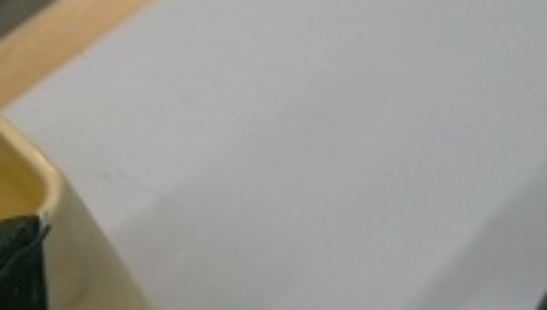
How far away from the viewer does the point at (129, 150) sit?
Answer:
35.5 centimetres
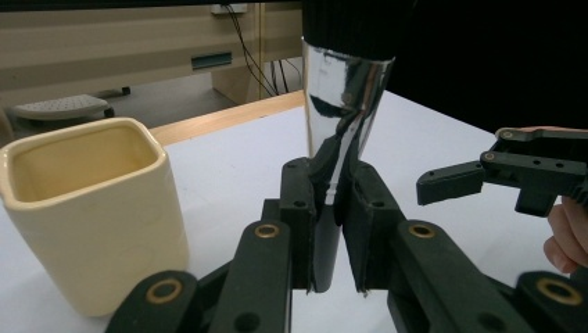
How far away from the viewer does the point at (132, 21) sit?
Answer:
118.7 centimetres
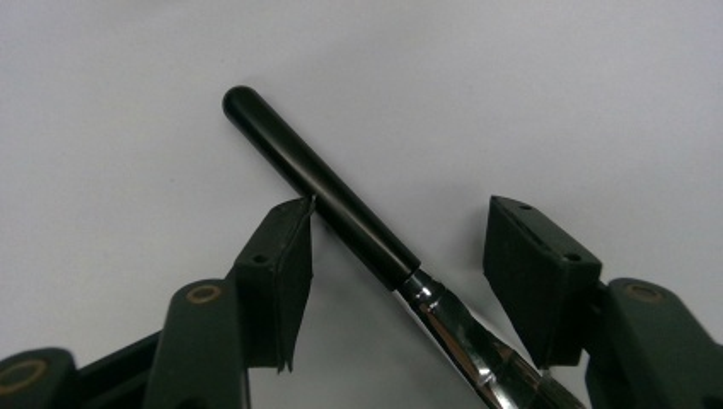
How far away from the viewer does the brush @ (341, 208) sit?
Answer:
10.2 centimetres
